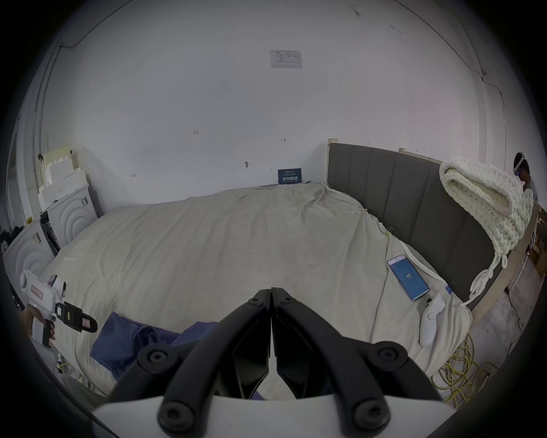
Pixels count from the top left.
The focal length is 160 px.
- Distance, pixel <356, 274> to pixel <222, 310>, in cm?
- 35.4 centimeters
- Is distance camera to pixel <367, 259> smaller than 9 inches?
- no
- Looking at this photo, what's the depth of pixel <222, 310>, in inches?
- 12.9 inches
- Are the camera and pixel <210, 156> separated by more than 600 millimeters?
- yes
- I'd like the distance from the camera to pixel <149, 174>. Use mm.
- 1015 millimeters
